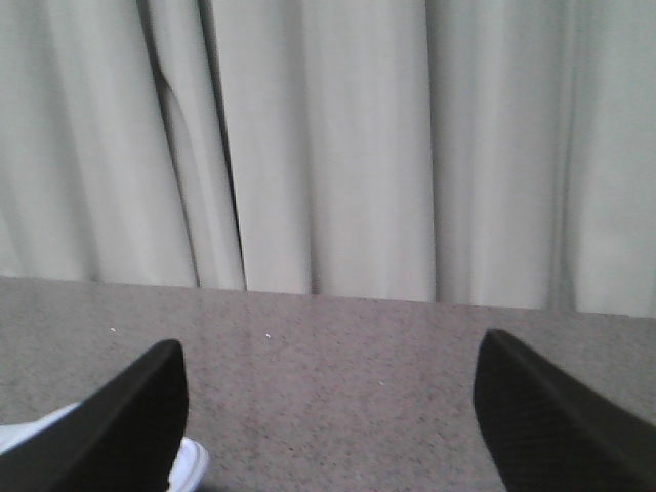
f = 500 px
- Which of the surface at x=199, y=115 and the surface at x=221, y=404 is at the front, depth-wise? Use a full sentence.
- Measured from the camera, the closer of the surface at x=199, y=115 and the surface at x=221, y=404 is the surface at x=221, y=404.
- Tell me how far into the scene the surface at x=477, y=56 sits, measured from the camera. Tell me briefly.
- The depth of the surface at x=477, y=56 is 55.7 cm.
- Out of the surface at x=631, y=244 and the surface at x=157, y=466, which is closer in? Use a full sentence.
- Of the surface at x=631, y=244 and the surface at x=157, y=466, the lower depth value goes to the surface at x=157, y=466.
